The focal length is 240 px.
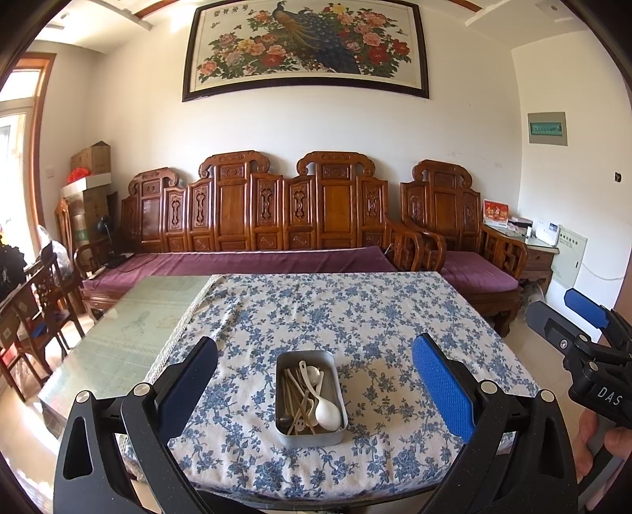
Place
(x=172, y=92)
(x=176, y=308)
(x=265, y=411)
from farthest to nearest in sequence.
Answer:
(x=172, y=92)
(x=176, y=308)
(x=265, y=411)

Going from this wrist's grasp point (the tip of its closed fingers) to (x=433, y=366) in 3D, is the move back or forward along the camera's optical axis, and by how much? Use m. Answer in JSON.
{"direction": "back", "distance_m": 0.040}

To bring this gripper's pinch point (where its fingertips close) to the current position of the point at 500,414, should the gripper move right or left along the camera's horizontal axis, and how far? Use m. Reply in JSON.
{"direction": "right", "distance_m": 0.060}

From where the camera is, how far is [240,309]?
29.65 inches

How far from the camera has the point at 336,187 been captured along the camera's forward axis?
1.55 m

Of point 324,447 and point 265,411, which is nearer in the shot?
point 324,447

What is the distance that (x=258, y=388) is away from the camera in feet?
1.55

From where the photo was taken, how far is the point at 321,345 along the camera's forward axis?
0.61m

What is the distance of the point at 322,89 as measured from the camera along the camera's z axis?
134.0 centimetres

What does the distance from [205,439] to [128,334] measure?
474 mm

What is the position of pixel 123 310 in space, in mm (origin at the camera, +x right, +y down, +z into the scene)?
(-727, 155, 695)

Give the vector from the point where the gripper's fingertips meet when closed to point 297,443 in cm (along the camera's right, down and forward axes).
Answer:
(-3.0, 25.9, 20.3)

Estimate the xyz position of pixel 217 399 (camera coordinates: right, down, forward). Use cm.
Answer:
(-20.9, 27.6, 43.3)

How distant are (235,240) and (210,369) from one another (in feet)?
5.24

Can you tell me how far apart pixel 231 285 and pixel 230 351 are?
1.258ft

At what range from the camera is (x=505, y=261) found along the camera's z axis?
4.224 ft

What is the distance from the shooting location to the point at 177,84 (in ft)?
4.05

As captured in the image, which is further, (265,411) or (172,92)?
(172,92)

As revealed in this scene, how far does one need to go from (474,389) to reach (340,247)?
1.57 metres

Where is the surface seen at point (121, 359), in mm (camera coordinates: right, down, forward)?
(-546, 252, 483)

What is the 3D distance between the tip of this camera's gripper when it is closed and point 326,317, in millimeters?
602

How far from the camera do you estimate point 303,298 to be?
32.37 inches

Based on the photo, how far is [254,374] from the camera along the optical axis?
0.51 metres

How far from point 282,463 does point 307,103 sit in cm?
180.6

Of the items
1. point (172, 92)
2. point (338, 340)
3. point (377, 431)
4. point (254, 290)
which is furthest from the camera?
point (172, 92)

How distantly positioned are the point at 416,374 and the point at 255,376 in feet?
1.22

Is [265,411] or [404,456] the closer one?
[404,456]
